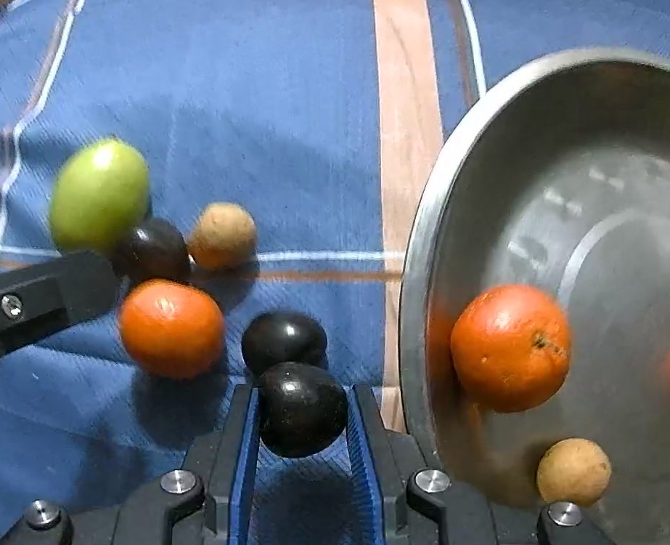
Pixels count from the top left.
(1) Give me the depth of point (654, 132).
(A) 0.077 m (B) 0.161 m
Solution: B
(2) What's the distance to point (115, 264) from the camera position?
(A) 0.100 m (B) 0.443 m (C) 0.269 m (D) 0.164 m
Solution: D
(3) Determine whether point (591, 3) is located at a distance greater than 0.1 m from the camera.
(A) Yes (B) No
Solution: A
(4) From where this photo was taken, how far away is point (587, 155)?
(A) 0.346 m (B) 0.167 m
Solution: B
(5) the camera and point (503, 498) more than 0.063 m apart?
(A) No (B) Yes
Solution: B
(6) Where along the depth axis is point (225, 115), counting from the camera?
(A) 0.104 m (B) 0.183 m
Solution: B
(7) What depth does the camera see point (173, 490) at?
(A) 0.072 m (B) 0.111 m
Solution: A
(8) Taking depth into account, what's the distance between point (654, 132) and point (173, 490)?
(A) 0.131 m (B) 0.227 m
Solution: B
